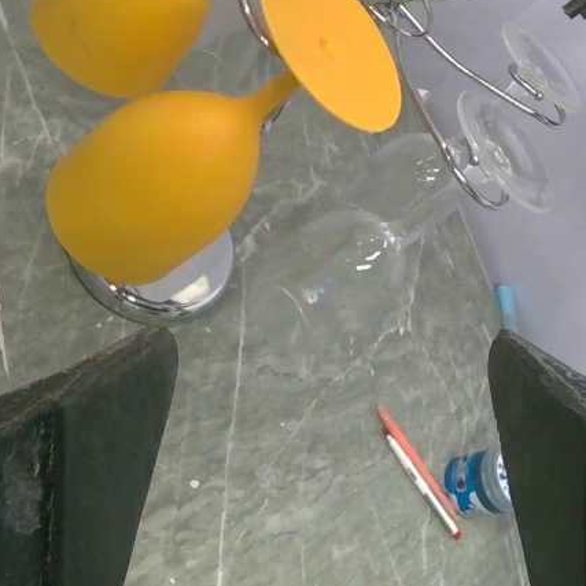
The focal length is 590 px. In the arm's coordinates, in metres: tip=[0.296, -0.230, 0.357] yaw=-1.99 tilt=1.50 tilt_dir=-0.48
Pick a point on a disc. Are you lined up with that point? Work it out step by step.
Disc: at (321, 26)
Spot straight below the gripper: (9, 531)
Gap right in the picture ≈ -0.004 m
Gap up in the picture ≈ 0.133 m
Picture right, in the arm's axes = (cos(yaw), sin(yaw)) = (cos(-1.99), sin(-1.99)) = (-0.407, -0.913)
Picture up, in the arm's axes = (-sin(yaw), cos(yaw)) = (0.913, -0.407)
Move = gap right · picture right + gap up · picture up = -0.004 · (-0.407, -0.913) + 0.133 · (0.913, -0.407) = (0.123, -0.050) m
New position = tip + move = (0.296, -0.230) + (0.123, -0.050) = (0.419, -0.280) m
Distance to move = √(0.123² + (-0.050)²) = 0.133 m
Lined up (within 0.02 m)? 0.133 ≥ 0.02, so no
